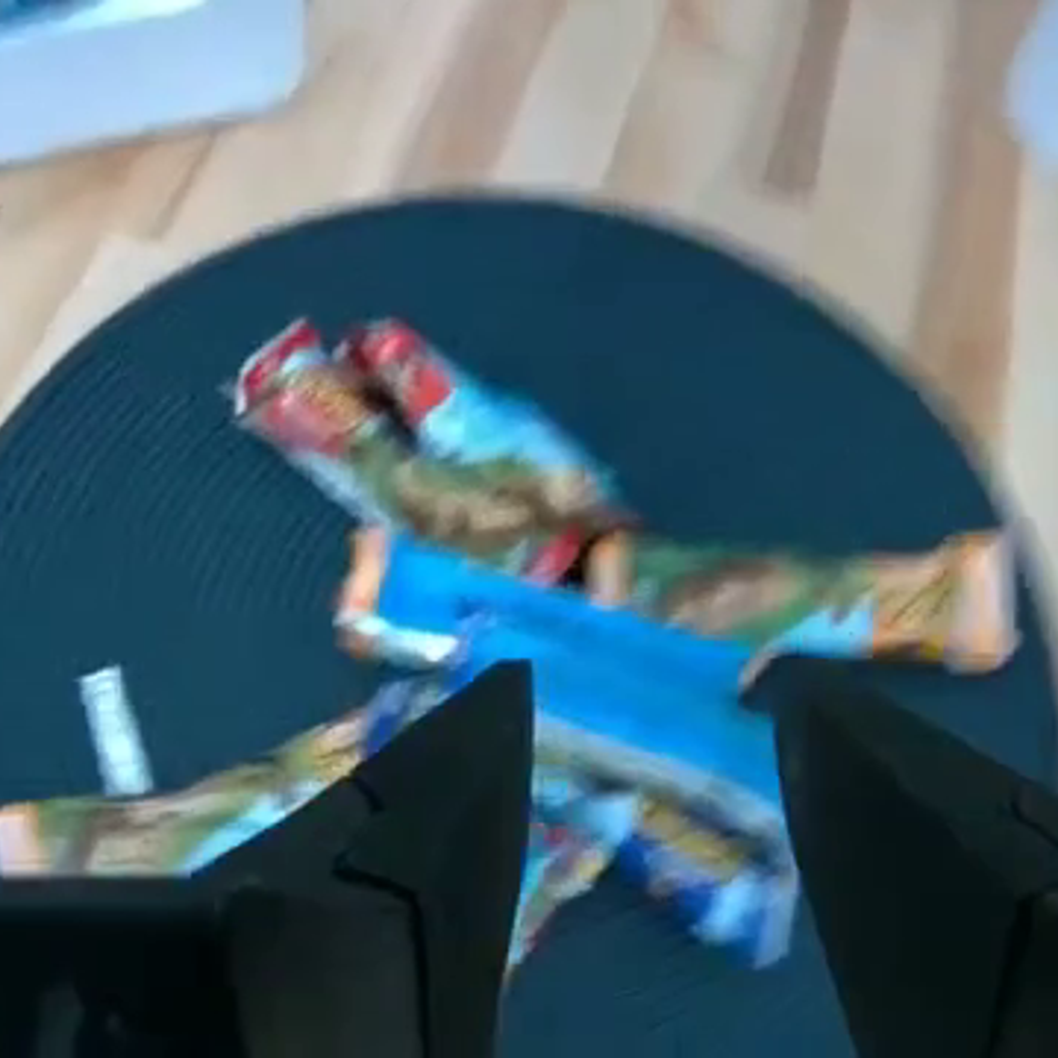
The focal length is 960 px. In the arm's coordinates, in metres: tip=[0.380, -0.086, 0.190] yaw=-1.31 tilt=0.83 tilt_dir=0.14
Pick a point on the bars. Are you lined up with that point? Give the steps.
Bars: at (598, 589)
Going straight down, the gripper lands at: (527, 903)
Offset right in the picture ≈ 0.020 m
Offset up in the picture ≈ 0.094 m
Picture right, in the arm's axes = (cos(yaw), sin(yaw)) = (cos(-1.31), sin(-1.31)) = (0.258, -0.966)
Picture up, in the arm's axes = (-sin(yaw), cos(yaw)) = (0.966, 0.258)
Move = offset right * picture right + offset up * picture up = 0.020 * (0.258, -0.966) + 0.094 * (0.966, 0.258) = (0.096, 0.005) m
Target = tip + move = (0.380, -0.086) + (0.096, 0.005) = (0.476, -0.081) m
Distance to move = sqrt(0.096^2 + 0.005^2) = 0.096 m
Lined up (within 0.02 m)? 0.096 >= 0.02, so no
